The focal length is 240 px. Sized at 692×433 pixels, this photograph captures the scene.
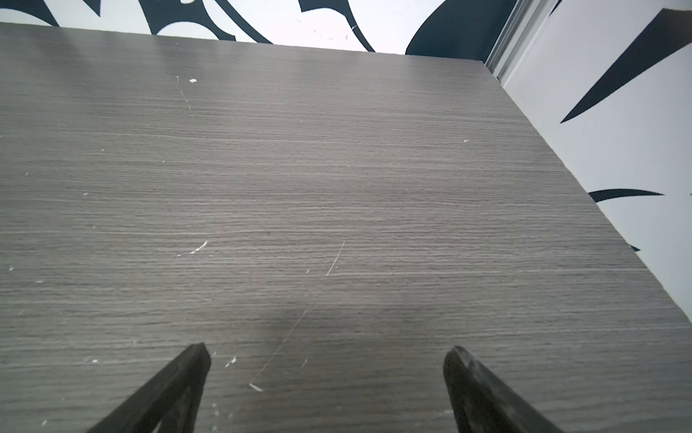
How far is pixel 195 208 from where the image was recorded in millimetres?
183

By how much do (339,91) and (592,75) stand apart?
291 mm

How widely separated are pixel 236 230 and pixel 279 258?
38 millimetres

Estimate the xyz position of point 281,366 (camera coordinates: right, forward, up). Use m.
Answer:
(-0.030, 0.131, -0.075)

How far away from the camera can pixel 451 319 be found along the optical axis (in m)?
0.153

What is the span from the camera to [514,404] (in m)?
0.065

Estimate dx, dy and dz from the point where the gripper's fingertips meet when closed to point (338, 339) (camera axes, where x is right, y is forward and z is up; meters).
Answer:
(0.000, 0.045, -0.015)

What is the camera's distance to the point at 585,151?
10.95 inches

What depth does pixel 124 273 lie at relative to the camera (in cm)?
15.2

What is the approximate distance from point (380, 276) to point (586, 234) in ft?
0.634

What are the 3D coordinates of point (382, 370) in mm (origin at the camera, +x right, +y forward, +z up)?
(26, 134, -79)

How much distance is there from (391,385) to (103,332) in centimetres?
16.0

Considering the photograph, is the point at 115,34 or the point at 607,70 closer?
the point at 607,70

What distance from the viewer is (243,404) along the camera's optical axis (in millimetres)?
121

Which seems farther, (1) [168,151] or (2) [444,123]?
(2) [444,123]

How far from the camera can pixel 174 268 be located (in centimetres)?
15.6

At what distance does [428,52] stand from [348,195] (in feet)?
1.061

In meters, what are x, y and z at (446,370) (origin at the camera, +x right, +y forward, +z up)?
(0.043, 0.095, -0.056)

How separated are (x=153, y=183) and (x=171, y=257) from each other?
0.071 metres

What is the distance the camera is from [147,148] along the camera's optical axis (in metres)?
0.216

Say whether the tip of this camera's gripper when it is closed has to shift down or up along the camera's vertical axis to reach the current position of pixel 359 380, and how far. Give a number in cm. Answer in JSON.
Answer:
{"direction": "down", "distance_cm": 3.1}

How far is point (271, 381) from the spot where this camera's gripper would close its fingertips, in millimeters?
56

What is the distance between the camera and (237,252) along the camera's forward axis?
165 millimetres

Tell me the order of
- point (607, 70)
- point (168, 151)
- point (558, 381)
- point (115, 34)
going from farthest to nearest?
1. point (115, 34)
2. point (607, 70)
3. point (168, 151)
4. point (558, 381)

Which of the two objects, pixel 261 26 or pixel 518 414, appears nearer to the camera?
pixel 518 414

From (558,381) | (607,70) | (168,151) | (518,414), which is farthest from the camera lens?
(607,70)

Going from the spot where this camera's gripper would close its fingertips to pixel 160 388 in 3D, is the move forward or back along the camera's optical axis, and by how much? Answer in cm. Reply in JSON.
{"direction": "back", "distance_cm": 2.5}
